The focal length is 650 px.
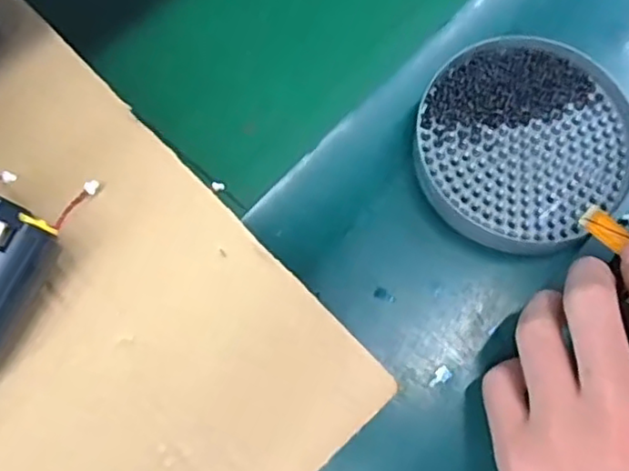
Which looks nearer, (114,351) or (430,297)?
(114,351)

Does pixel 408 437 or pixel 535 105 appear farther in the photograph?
pixel 535 105

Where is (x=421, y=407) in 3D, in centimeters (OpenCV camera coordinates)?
(5.1, 8.2, 30.1)

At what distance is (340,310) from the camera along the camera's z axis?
31.5cm

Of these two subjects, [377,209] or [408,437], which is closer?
[408,437]

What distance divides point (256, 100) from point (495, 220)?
16.2 centimetres

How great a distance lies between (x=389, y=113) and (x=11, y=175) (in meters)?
0.184

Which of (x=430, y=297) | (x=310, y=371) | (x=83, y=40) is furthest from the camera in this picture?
(x=83, y=40)

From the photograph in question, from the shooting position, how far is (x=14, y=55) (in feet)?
1.056

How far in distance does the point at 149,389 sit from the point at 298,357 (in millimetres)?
60

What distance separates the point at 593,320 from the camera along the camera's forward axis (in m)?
0.249

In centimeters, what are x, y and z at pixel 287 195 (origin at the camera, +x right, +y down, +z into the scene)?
(-1.3, -2.0, 33.1)

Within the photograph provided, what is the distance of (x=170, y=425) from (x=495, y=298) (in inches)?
6.53

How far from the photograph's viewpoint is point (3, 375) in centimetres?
26.2

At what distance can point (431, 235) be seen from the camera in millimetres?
330

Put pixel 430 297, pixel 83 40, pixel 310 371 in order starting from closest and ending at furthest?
pixel 310 371, pixel 430 297, pixel 83 40

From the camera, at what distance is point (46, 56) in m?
0.320

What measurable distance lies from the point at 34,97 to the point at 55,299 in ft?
0.333

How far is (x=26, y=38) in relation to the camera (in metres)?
0.324

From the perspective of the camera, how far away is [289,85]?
39.8 centimetres

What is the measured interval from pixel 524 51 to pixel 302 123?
131mm

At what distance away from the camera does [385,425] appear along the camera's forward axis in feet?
0.980

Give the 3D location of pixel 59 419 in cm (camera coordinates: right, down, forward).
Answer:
(-9.9, 7.2, 25.6)
